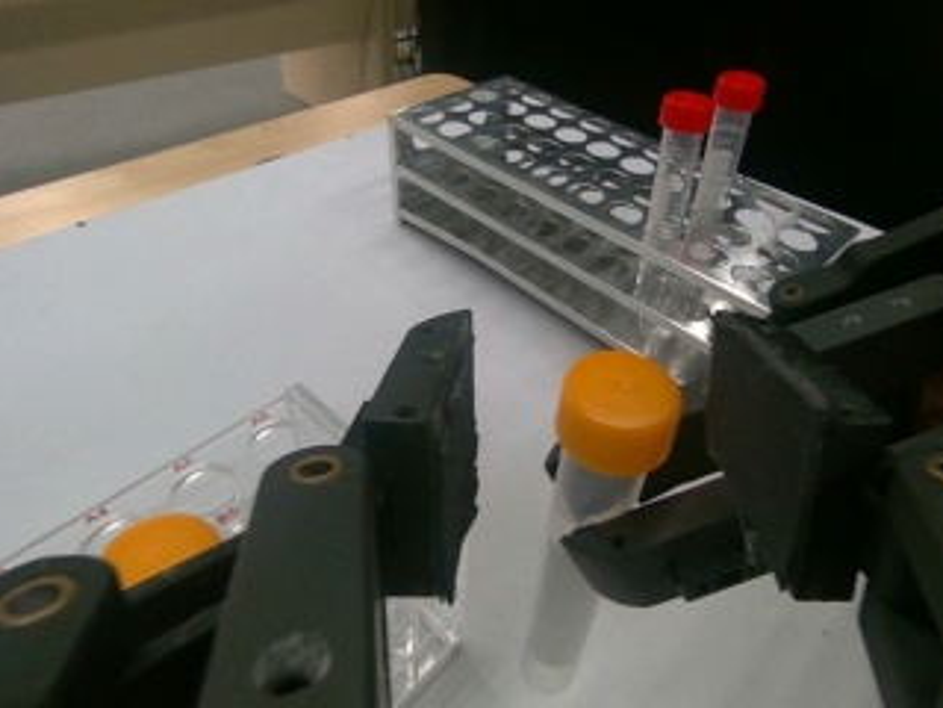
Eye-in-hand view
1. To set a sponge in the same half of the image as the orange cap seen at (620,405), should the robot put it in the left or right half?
right
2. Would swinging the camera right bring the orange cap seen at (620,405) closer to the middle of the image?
yes
